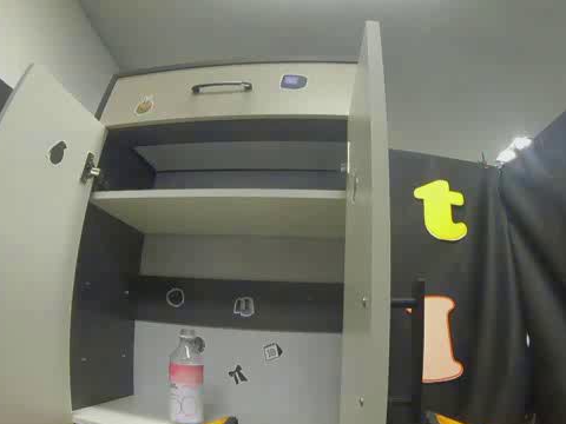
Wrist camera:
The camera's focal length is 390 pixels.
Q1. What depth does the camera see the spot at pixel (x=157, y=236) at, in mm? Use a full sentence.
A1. From the viewpoint of this photo, the spot at pixel (x=157, y=236) is 898 millimeters away.

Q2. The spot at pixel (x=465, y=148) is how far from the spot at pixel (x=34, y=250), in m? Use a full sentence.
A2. The real-world distance between the spot at pixel (x=34, y=250) and the spot at pixel (x=465, y=148) is approximately 1.644 meters.

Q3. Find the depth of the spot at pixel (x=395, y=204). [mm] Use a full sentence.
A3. The spot at pixel (x=395, y=204) has a depth from the camera of 1247 millimeters.

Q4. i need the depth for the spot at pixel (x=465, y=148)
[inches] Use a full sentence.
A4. The range from the camera to the spot at pixel (x=465, y=148) is 61.0 inches.

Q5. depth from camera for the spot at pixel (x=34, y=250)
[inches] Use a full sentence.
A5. From where the picture was taken, the spot at pixel (x=34, y=250) is about 19.5 inches away.

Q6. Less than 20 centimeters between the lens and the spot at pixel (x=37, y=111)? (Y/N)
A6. N

